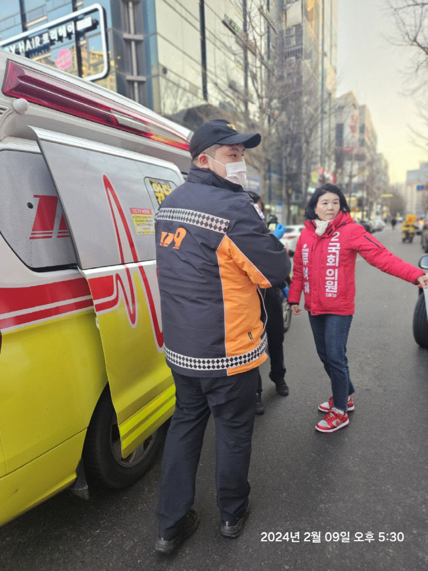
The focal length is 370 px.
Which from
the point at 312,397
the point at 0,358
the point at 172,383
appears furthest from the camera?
the point at 312,397

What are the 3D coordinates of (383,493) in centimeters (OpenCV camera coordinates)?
(103, 127, 227)

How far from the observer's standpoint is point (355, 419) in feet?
10.3

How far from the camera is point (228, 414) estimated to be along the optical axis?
1825 millimetres

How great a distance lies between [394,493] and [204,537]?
1.18 metres

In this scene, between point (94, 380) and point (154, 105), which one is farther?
point (154, 105)

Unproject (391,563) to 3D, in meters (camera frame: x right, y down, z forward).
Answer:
(0.86, 1.34, 1.81)

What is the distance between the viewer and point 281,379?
3.70m

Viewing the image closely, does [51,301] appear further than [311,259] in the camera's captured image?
No

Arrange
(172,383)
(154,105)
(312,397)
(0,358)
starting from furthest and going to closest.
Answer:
(154,105), (312,397), (172,383), (0,358)

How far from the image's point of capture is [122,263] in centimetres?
216

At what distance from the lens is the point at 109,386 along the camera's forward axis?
6.39 feet

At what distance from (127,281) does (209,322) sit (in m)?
0.67

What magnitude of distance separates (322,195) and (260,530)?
2.28 meters

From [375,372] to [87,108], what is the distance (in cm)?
373

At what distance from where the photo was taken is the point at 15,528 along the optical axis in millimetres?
2092

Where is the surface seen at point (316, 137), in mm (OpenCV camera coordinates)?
(6233, -8950, 22625)

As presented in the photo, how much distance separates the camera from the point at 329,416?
304cm

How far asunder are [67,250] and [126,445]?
43.5 inches

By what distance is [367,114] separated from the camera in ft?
256

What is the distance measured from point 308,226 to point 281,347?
1247mm

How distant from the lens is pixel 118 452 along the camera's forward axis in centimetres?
225

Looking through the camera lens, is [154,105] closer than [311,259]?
No
